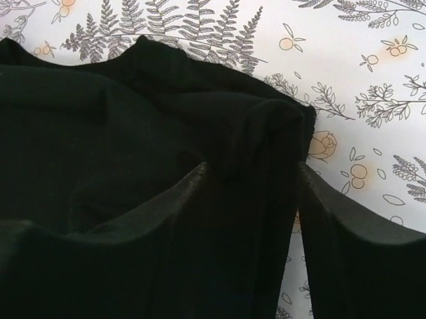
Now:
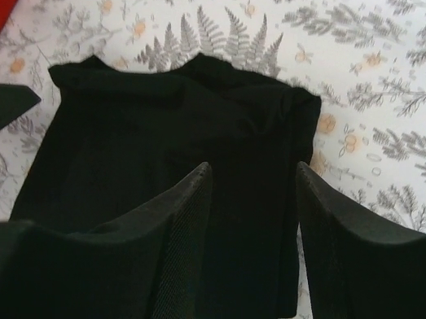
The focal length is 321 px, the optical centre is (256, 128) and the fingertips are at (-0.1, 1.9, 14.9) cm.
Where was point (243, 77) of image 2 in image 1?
[200, 77]
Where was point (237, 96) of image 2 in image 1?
[188, 107]
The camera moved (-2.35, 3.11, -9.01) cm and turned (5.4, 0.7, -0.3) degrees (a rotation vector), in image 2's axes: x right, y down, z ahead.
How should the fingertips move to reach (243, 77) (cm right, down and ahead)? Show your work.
In image 1: (200, 77)
Lens distortion: small
Corrected for the turn = (200, 77) rotated by (-5.4, -0.7, 0.3) degrees = (197, 107)
Shift in x = 197 - 243 = -46 px
Pixels from centre = 197 - 256 = -59 px
Depth = (focal length * move right - pixels from centre * move ahead) / shift = (321 * (-2.35) - (-59) * (-9.01)) / (-46) = (-754.35 - 531.59) / (-46) = -1285.94 / (-46) = 28.0 cm
Right of the camera = (x - centre x) * depth / focal length = (243 - 256) * 28.0 / 321 = -1.1 cm
Down from the camera = (y - centre y) * depth / focal length = (77 - 128) * 28.0 / 321 = -4.4 cm
From the fingertips = (right, down, depth) - fingertips = (-1.1, -4.4, 28.0) - (-0.1, 1.9, 14.9) = (-1.0, -6.3, 13.1) cm
Would closing now pinch that exact spot? no
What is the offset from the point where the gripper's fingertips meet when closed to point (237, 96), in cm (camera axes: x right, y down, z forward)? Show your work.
In image 1: (188, 107)
Lens distortion: small
Corrected for the turn = (188, 107) rotated by (-5.4, -0.7, 0.3) degrees = (184, 137)
Shift in x = 184 - 237 = -53 px
Pixels from centre = 184 - 256 = -72 px
Depth = (focal length * move right - pixels from centre * move ahead) / shift = (321 * (-2.35) - (-72) * (-9.01)) / (-53) = (-754.35 - 648.72) / (-53) = -1403.07 / (-53) = 26.5 cm
Right of the camera = (x - centre x) * depth / focal length = (237 - 256) * 26.5 / 321 = -1.6 cm
Down from the camera = (y - centre y) * depth / focal length = (96 - 128) * 26.5 / 321 = -2.6 cm
From the fingertips = (right, down, depth) - fingertips = (-1.6, -2.6, 26.5) - (-0.1, 1.9, 14.9) = (-1.5, -4.5, 11.6) cm
Would closing now pinch that exact spot? no
